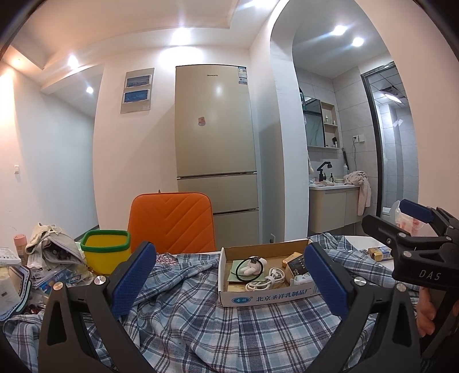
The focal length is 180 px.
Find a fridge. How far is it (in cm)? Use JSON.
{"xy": [214, 130], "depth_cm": 107.7}
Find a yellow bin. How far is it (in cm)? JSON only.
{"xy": [106, 248], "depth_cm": 31.8}
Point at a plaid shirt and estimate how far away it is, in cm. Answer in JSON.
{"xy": [177, 321], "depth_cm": 20.9}
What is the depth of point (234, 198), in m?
1.13
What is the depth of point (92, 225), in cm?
267.3
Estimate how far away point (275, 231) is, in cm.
147.1
